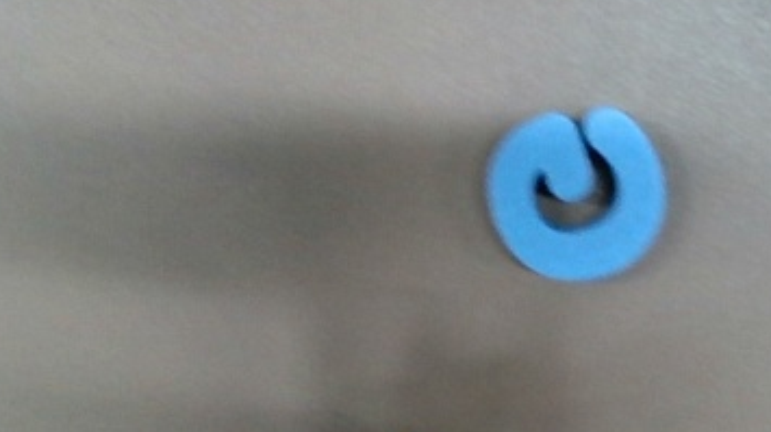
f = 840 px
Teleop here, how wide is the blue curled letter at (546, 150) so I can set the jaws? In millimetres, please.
31 millimetres
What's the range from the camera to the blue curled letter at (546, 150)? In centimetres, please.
15.2 centimetres.
